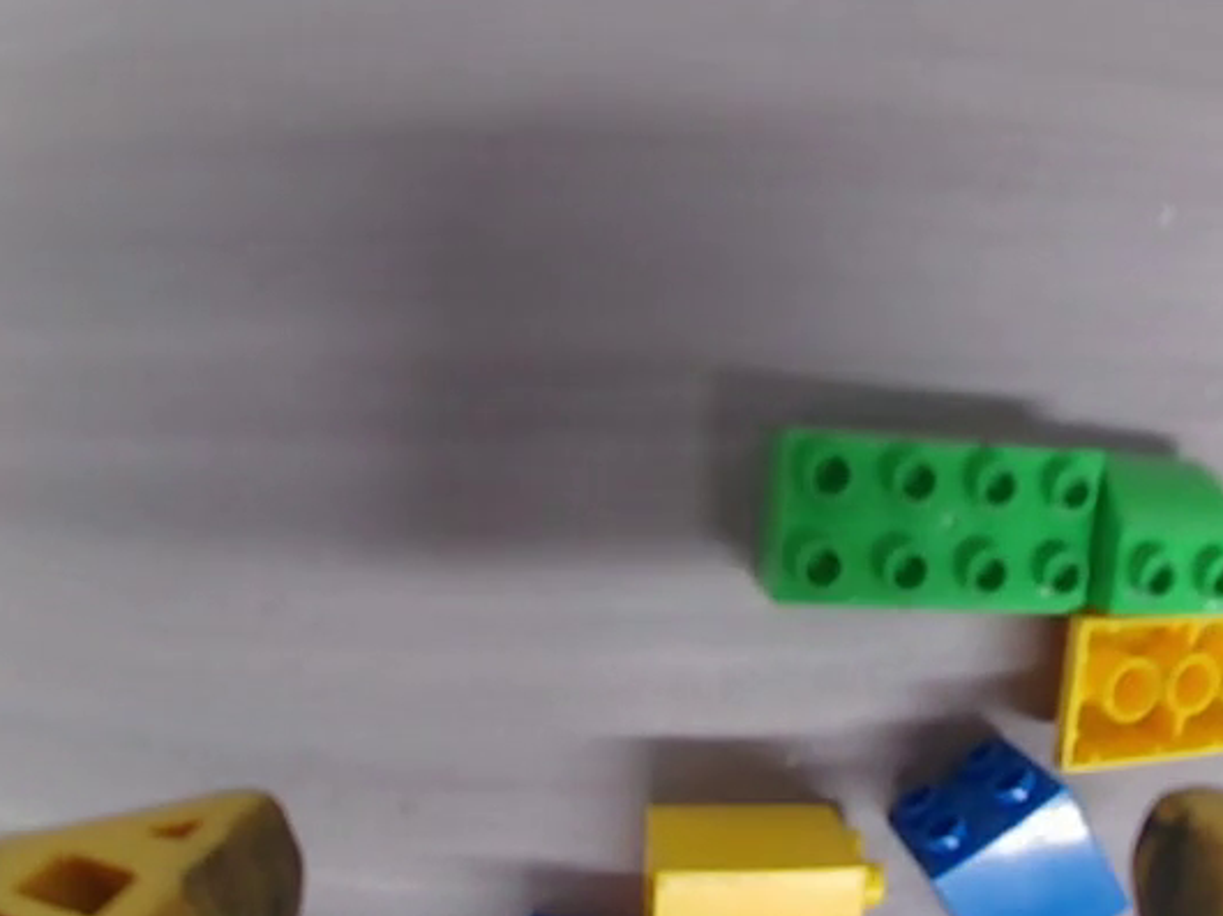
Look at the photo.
Sliding the green lego at pixel column 898, row 524 over to the yellow lego at pixel column 758, row 889 would move it in the image in this vertical direction: down.
To be in the horizontal centre of the wrist-camera image, the green lego at pixel column 898, row 524 would need to be nudged to the left.
